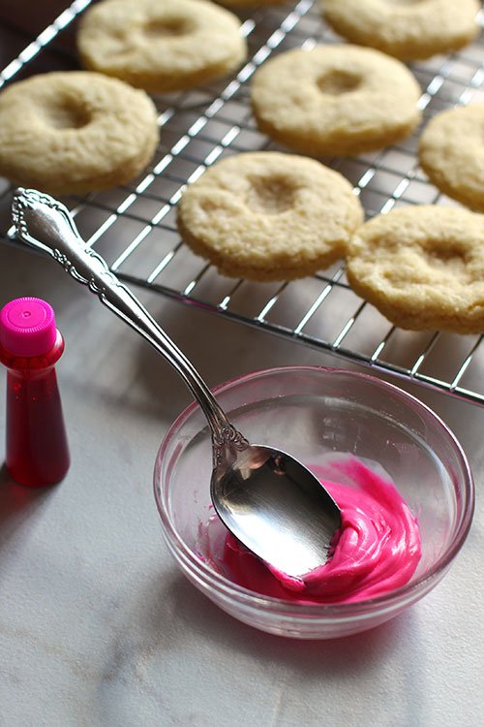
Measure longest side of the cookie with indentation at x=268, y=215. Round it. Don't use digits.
Six centimetres

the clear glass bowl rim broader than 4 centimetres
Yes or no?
Yes

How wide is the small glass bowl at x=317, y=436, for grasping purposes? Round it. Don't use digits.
Nine centimetres

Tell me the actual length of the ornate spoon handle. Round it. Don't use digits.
Ten centimetres

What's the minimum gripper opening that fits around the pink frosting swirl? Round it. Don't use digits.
Five centimetres

